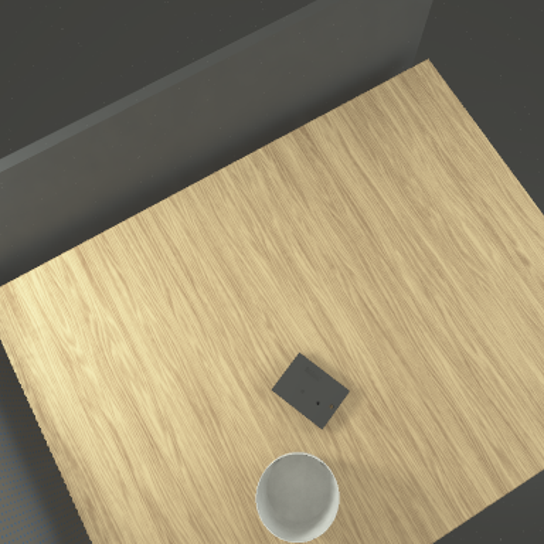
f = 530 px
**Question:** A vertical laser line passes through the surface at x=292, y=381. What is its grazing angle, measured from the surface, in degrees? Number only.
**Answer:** 90

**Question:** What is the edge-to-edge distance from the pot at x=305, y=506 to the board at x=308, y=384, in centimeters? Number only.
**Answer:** 4.5

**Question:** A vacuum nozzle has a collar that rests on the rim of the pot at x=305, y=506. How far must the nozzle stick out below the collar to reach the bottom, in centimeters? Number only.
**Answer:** 9.3

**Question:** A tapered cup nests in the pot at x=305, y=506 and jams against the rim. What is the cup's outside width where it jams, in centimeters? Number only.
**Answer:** 12.8

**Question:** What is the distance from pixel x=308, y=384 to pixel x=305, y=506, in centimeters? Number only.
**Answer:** 20.4

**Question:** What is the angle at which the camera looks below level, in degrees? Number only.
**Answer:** 76

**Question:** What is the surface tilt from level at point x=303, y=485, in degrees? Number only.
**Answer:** 0

